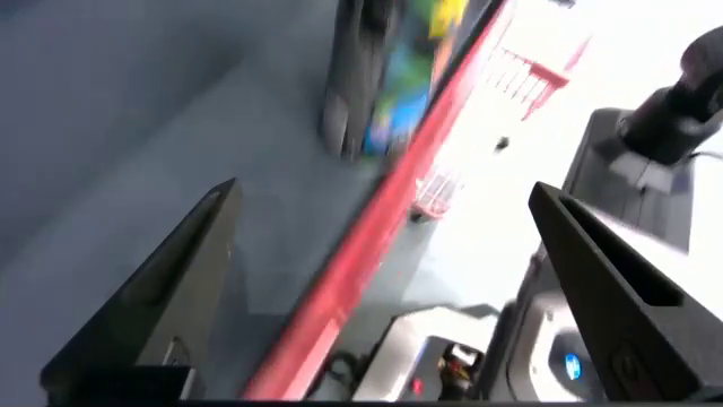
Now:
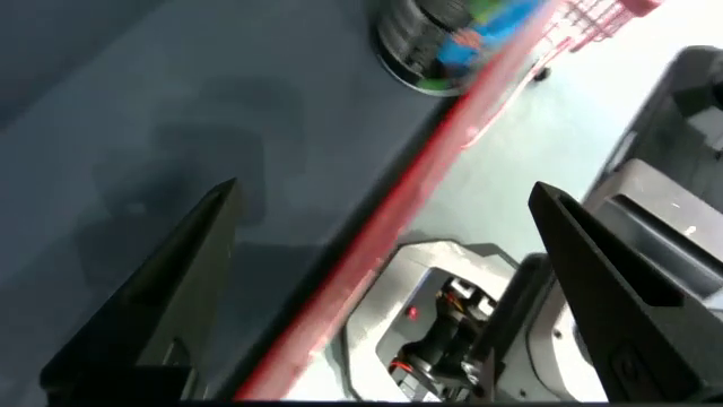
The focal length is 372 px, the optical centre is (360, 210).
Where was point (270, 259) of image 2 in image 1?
[250, 307]
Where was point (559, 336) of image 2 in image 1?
[535, 371]
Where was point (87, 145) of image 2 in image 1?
[105, 234]
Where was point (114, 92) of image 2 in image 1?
[126, 193]
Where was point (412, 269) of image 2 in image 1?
[410, 340]
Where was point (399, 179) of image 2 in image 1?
[350, 234]
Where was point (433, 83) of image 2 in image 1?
[367, 159]
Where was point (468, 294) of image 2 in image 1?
[471, 360]
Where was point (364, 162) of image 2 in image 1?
[320, 224]
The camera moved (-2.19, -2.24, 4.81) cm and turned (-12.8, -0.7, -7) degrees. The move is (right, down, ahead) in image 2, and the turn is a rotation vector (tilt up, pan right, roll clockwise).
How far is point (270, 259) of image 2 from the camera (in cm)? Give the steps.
Same point in image 1: (250, 307)
Lens distortion: small
With the camera's turn undone = (250, 307) rotated by (12.8, 0.7, 7) degrees = (252, 209)
Disparity in y = 209 - 259 = -50 px
Pixels from centre = 209 - 210 = -1 px
Depth = (focal length · move down - pixels from centre · move ahead) / disparity = (372 · (-2.24) - (-1) · 4.81) / (-50) = (-833.28 - (-4.81)) / (-50) = -828.47 / (-50) = 16.6 cm
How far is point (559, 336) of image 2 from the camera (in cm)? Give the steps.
Same point in image 1: (535, 371)
Lens distortion: small
With the camera's turn undone = (535, 371) rotated by (12.8, 0.7, 7) degrees = (513, 299)
Disparity in x = 513 - 559 = -46 px
Pixels from centre = 513 - 360 = 153 px
Depth = (focal length · move right - pixels from centre · move ahead) / disparity = (372 · (-2.19) - 153 · 4.81) / (-46) = (-814.68 - 735.93) / (-46) = -1550.61 / (-46) = 33.7 cm
